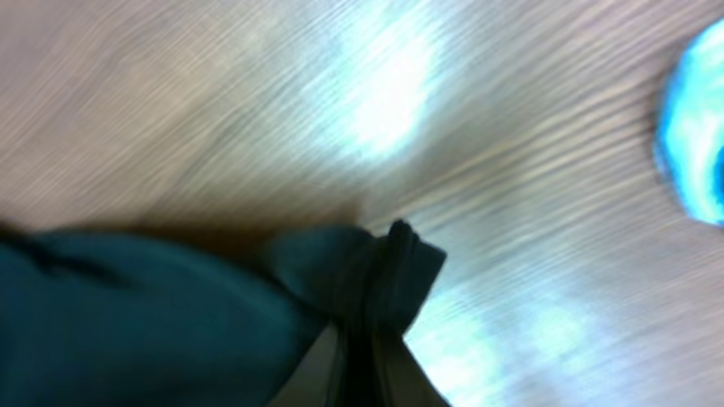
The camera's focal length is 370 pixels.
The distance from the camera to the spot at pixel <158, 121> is 29.5 centimeters.
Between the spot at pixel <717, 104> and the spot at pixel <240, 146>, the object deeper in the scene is the spot at pixel <240, 146>.
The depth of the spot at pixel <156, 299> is 32.2 centimeters.
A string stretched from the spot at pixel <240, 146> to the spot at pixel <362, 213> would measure 10.9 centimeters.
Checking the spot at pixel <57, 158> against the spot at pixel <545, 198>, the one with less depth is the spot at pixel <545, 198>.
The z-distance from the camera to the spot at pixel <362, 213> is 28.3 centimeters.
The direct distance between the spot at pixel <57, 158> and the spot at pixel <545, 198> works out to 40.3 centimeters.
